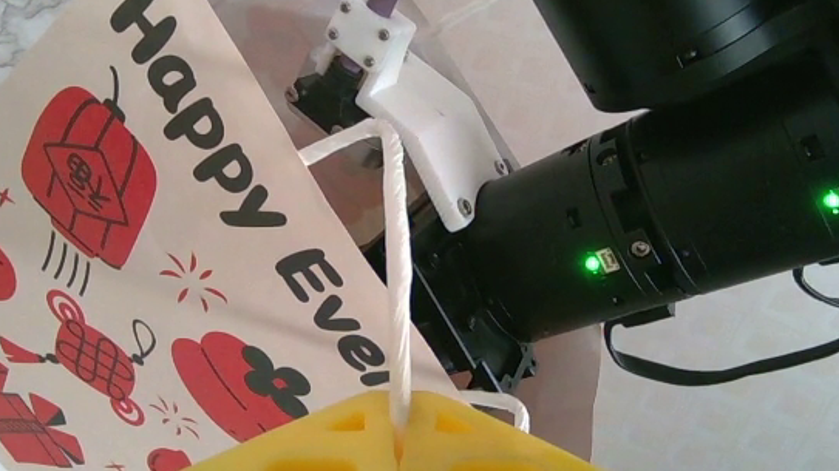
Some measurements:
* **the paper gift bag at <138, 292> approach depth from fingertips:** 93 millimetres
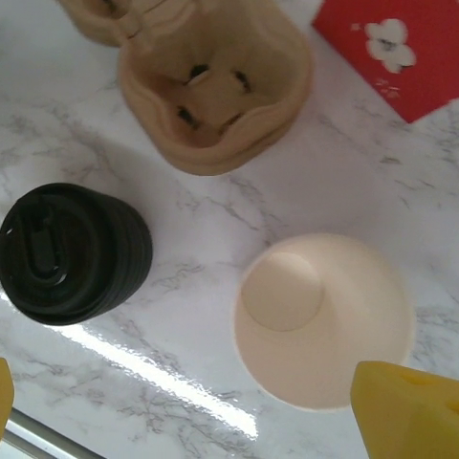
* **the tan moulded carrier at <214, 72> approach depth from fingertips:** 218 millimetres
